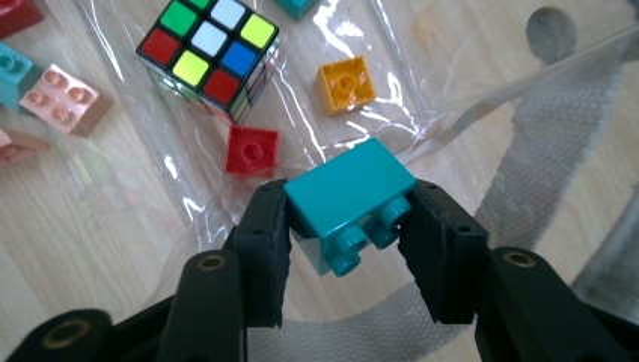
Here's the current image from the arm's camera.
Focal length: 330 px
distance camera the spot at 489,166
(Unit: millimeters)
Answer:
Around 267 mm.
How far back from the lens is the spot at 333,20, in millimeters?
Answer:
Around 247 mm.
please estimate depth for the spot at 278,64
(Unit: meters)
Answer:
Around 0.239 m.
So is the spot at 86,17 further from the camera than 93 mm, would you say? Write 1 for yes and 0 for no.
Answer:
1
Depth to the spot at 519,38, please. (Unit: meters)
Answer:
Around 0.276 m.
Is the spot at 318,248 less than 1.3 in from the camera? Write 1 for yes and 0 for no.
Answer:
0
